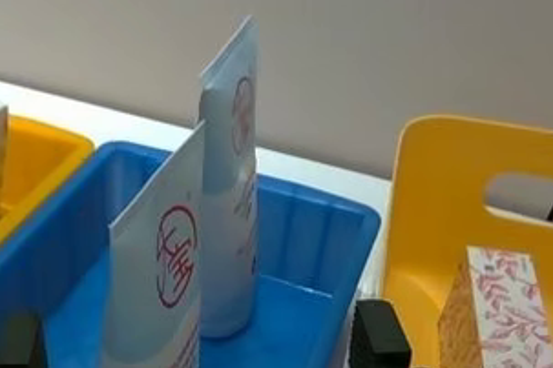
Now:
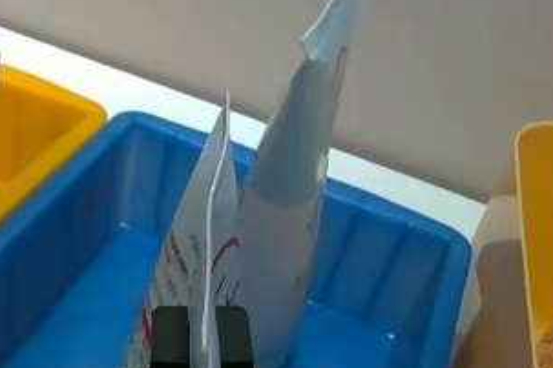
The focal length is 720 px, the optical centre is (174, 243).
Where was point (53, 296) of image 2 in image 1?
[62, 286]
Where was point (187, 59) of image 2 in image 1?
[167, 95]
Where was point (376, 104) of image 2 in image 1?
[325, 116]
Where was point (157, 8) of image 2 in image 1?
[138, 56]
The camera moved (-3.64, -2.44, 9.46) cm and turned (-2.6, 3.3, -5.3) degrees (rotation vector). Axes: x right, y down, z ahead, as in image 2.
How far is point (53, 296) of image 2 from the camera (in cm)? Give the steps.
Match in image 1: (62, 286)
Lens distortion: small
Without the rotation = (62, 286) rotated by (2.6, -3.3, 5.3) degrees = (17, 241)
Shift in y = 241 - 296 = -55 px
Pixels from centre = 241 - 243 = -2 px
Depth = (focal length * move down - pixels from centre * move ahead) / shift = (720 * (-2.44) - (-2) * 9.46) / (-55) = (-1756.8 - (-18.92)) / (-55) = -1737.88 / (-55) = 31.6 cm
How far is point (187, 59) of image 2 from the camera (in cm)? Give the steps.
Match in image 1: (167, 95)
Lens distortion: small
Without the rotation = (167, 95) rotated by (2.6, -3.3, 5.3) degrees = (141, 58)
Shift in x = 141 - 187 = -46 px
Pixels from centre = 141 - 174 = -33 px
Depth = (focal length * move right - pixels from centre * move ahead) / shift = (720 * (-3.64) - (-33) * 9.46) / (-46) = (-2620.8 - (-312.18)) / (-46) = -2308.62 / (-46) = 50.2 cm
